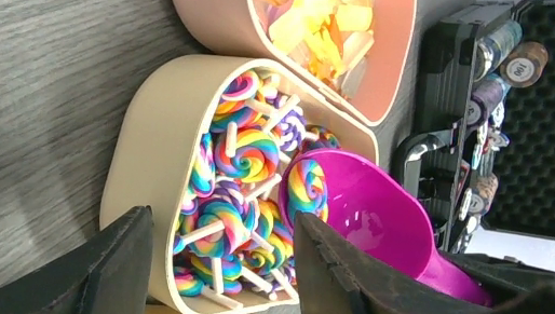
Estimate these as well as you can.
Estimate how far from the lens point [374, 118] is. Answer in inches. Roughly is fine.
12 inches
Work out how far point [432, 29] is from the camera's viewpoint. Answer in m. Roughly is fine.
0.48 meters
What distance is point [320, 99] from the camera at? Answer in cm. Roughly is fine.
23 centimeters
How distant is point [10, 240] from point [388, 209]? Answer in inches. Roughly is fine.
8 inches
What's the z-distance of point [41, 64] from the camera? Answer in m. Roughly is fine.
0.14 meters
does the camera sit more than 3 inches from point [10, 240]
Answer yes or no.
Yes
